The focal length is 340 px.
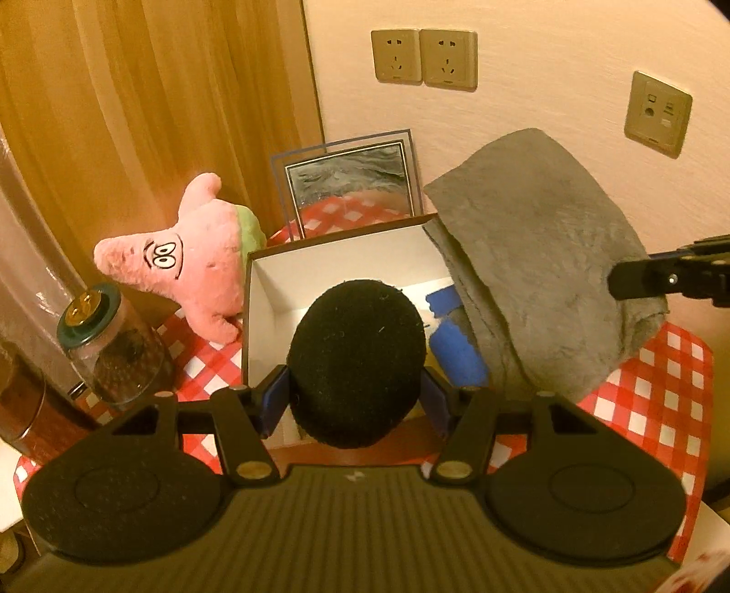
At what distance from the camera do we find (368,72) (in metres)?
0.471

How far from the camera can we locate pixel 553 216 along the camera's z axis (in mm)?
170

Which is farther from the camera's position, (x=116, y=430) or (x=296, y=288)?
(x=296, y=288)

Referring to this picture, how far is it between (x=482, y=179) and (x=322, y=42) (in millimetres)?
468

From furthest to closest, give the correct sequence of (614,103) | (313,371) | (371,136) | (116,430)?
(371,136)
(614,103)
(313,371)
(116,430)

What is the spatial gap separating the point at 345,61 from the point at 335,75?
1.51 inches

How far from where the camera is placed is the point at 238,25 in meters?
0.371

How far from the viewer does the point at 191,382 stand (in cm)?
40.6

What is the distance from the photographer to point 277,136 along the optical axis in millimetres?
534

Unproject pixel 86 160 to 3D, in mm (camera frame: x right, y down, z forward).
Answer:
(-326, -159, 298)

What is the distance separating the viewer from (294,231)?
1.773 ft

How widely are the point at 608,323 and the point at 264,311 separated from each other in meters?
0.366

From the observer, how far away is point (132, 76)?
294mm

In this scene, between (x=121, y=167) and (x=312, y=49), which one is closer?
(x=121, y=167)

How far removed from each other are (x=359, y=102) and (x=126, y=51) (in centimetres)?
38.8

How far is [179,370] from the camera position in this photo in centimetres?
42.2

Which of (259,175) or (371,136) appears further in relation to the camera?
(259,175)

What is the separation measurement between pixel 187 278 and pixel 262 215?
0.230m

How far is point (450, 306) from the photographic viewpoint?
1.192 feet

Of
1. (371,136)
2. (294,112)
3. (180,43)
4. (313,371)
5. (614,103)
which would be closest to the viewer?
(313,371)

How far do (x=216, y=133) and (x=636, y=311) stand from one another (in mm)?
527

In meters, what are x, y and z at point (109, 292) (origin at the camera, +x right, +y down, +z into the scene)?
(-0.287, 0.003, 0.326)

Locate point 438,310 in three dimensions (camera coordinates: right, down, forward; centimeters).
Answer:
(9.4, 2.2, 36.8)
